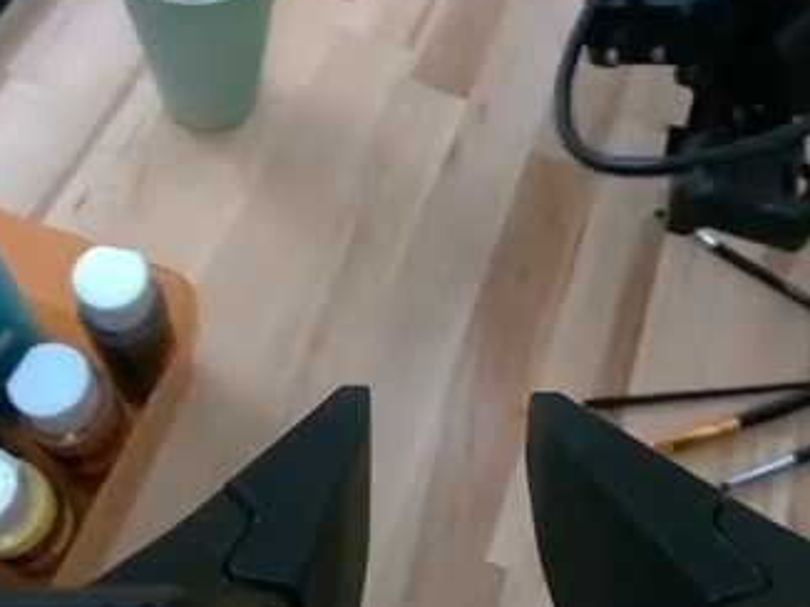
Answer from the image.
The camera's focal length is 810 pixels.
the paintbrush seen at x=791, y=404 approach depth from the gripper tips (inches): 10.7
the green cup lateral offset from jaws (inches; use signs: + is right): -3.7
the green cup distance along gripper axis (inches): 11.8
gripper lateral delta to the paintbrush seen at x=791, y=404 (inches; use signs: + is right): 7.8
